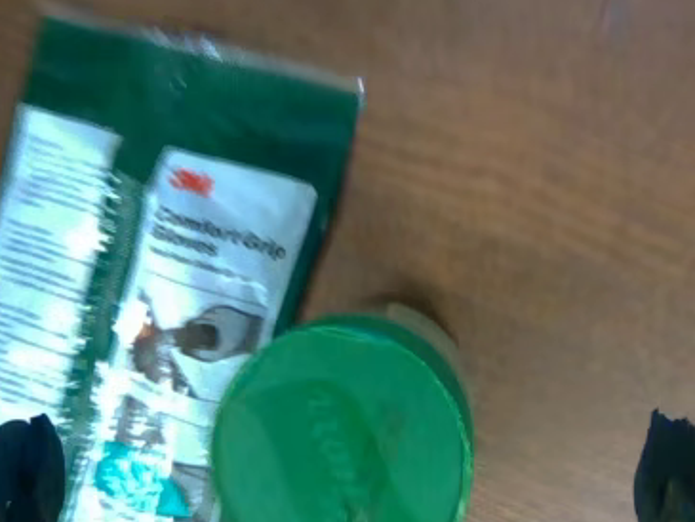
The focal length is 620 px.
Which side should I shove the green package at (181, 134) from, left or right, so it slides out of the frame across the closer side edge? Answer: right
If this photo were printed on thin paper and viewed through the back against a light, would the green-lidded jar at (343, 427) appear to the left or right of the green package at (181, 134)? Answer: left
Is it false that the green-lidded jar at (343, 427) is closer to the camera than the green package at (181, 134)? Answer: no
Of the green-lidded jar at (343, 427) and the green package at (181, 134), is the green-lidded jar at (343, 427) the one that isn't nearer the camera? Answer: no
